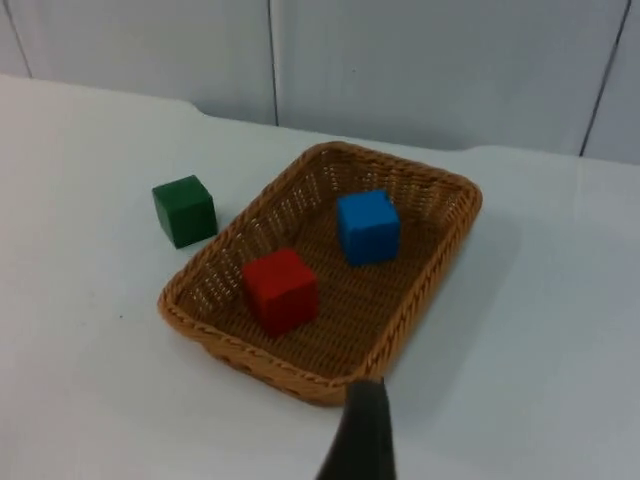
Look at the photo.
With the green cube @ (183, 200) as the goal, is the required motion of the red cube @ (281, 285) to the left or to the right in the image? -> left
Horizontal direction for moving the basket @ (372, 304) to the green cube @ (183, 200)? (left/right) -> left
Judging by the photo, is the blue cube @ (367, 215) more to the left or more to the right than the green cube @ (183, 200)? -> right
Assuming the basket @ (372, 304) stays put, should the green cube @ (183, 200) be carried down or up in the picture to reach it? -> down
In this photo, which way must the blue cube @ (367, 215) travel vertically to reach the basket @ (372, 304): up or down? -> down
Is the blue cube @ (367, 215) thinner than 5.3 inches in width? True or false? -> true
